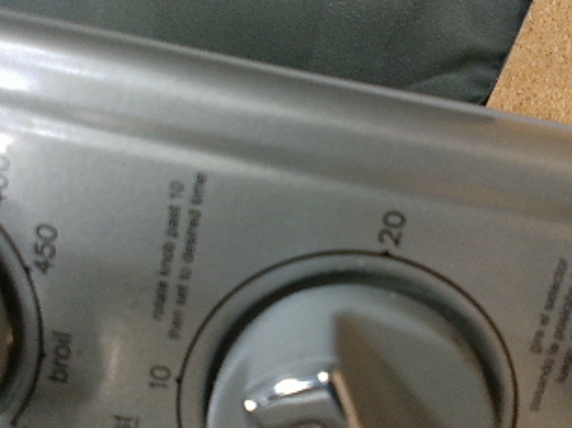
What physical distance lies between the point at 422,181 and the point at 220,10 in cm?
28.5

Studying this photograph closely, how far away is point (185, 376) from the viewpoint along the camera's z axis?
73mm

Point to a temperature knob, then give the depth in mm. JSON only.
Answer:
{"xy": [4, 319], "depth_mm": 72}

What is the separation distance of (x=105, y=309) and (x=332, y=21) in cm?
27.7

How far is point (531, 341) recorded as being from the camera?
2.78 inches

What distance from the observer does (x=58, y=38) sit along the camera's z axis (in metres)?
0.068

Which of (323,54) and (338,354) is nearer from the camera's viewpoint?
(338,354)

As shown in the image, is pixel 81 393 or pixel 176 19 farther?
pixel 176 19

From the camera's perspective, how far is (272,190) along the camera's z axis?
2.63 inches

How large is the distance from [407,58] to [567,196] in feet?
0.892

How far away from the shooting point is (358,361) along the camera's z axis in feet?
0.191

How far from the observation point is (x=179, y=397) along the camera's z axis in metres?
0.075

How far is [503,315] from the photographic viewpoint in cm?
7.0

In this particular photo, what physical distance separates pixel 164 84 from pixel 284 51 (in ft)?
0.905

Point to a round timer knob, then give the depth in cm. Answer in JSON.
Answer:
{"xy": [362, 356], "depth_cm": 6.0}

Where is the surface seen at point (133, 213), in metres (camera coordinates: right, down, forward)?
(-0.018, 0.000, 0.068)

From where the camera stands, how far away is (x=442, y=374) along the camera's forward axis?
0.065 metres

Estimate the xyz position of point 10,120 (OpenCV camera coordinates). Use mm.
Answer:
(-32, -11, 67)
